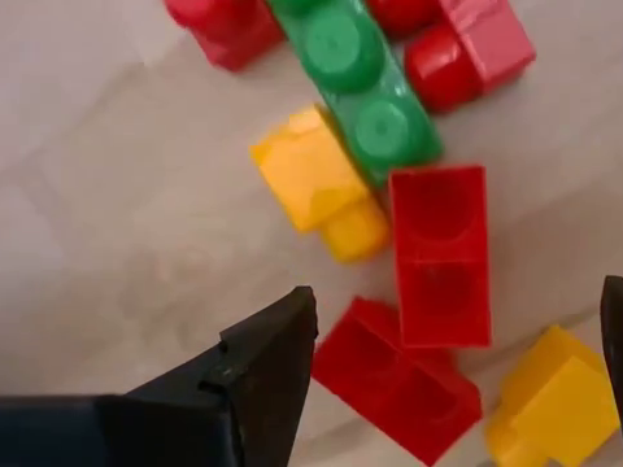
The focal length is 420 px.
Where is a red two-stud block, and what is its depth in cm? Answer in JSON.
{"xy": [438, 254], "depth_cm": 14.6}
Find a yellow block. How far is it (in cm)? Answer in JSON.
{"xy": [317, 183], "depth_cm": 15.3}
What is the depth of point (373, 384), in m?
0.16
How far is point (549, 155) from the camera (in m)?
0.17
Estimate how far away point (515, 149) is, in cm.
17.1
